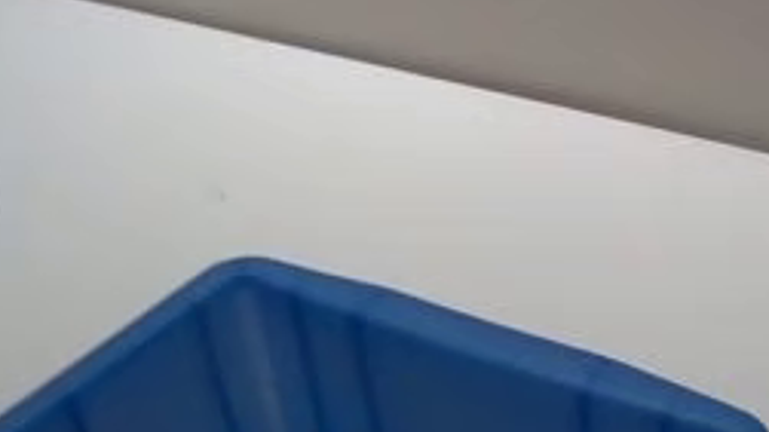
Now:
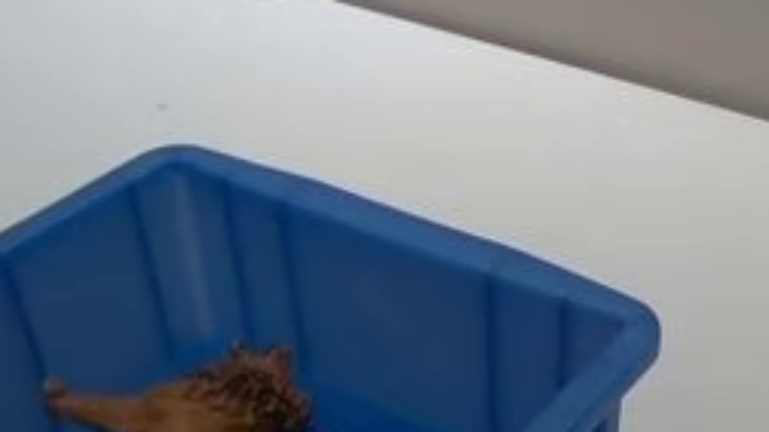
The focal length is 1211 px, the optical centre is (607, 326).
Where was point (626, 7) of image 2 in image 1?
[689, 62]
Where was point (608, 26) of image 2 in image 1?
[671, 81]
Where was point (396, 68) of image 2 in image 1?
[455, 139]
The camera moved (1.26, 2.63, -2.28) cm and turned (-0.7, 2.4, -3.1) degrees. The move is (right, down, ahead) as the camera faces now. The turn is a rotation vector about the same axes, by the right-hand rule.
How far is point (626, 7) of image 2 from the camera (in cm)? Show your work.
Same point in image 1: (689, 62)
Lens distortion: small
Without the rotation = (689, 62) rotated by (0.7, -2.4, 3.1) degrees = (653, 51)
Parallax in y = 51 - 7 = 44 px
Pixels from centre = 51 - 326 = -275 px
Depth = (focal length × move down - pixels from centre × move ahead) / parallax = (1211 × 2.63 - (-275) × (-2.28)) / 44 = (3184.93 - 627) / 44 = 2557.93 / 44 = 58.1 cm
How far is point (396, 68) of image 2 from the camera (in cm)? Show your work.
Same point in image 1: (455, 139)
Lens distortion: small
Without the rotation = (455, 139) rotated by (0.7, -2.4, 3.1) degrees = (414, 113)
Parallax in y = 113 - 68 = 45 px
Pixels from centre = 113 - 326 = -213 px
Depth = (focal length × move down - pixels from centre × move ahead) / parallax = (1211 × 2.63 - (-213) × (-2.28)) / 45 = (3184.93 - 485.64) / 45 = 2699.29 / 45 = 60.0 cm
